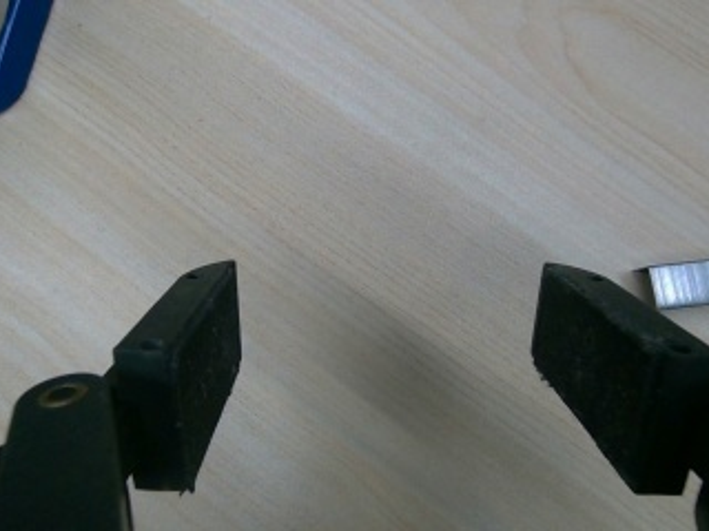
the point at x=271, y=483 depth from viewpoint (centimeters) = 13.6
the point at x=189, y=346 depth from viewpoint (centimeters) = 7.0
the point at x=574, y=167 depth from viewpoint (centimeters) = 14.9
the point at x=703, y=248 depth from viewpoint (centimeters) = 14.6
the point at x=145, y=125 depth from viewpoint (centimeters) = 15.1
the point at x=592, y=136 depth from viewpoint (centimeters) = 15.0
